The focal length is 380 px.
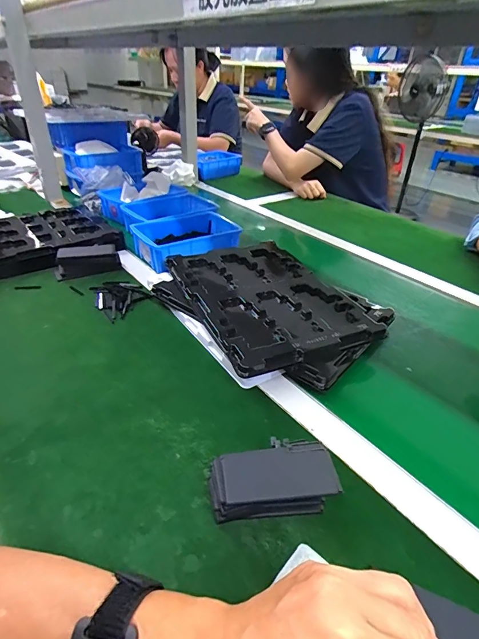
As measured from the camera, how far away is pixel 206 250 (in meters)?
0.747

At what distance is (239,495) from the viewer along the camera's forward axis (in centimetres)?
31.3

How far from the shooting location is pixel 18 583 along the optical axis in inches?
9.27

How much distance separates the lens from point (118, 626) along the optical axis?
0.659ft

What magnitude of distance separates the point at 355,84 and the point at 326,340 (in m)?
1.028

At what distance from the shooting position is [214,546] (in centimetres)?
31.8

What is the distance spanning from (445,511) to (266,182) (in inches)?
49.23

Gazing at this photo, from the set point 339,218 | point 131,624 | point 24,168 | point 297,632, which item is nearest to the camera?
point 297,632

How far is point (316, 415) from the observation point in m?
0.447

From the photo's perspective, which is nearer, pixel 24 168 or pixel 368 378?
pixel 368 378

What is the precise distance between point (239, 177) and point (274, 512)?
4.042ft

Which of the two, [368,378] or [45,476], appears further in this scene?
[368,378]

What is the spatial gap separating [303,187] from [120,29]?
2.030ft

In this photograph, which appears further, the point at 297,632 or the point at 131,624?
the point at 131,624

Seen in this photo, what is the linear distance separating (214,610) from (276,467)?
137 millimetres

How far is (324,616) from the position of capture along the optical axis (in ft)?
0.582

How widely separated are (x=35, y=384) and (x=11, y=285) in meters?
0.266

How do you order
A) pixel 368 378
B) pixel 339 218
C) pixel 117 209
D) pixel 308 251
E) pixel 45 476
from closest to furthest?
pixel 45 476
pixel 368 378
pixel 117 209
pixel 339 218
pixel 308 251

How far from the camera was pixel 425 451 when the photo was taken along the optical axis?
1.732ft

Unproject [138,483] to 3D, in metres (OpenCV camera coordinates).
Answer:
(-0.099, 0.160, 0.366)

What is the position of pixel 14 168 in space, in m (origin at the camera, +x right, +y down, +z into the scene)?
(-0.688, -0.460, 1.150)

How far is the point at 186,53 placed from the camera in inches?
43.60

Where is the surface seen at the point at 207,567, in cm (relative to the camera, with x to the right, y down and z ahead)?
(-2.6, 20.1, 30.5)
